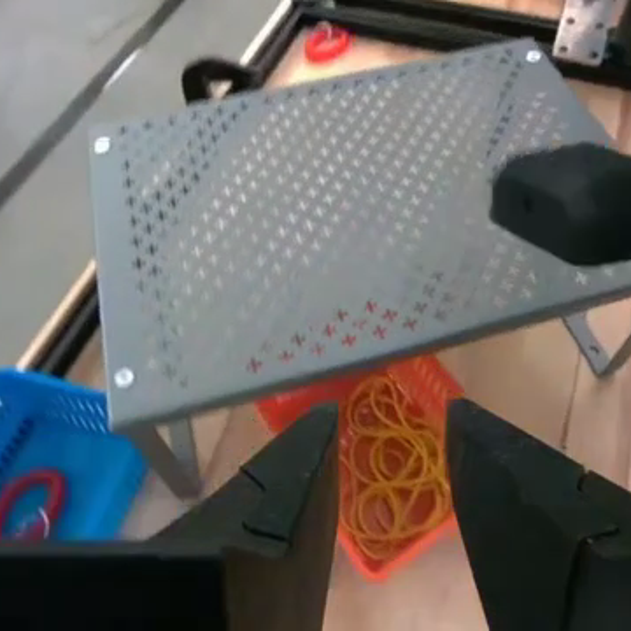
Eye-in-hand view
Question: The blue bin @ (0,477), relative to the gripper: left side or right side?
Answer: Left.

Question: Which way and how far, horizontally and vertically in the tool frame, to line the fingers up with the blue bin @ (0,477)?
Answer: 237 mm left and 169 mm down.

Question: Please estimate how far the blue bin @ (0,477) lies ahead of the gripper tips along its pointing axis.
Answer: 216 mm.

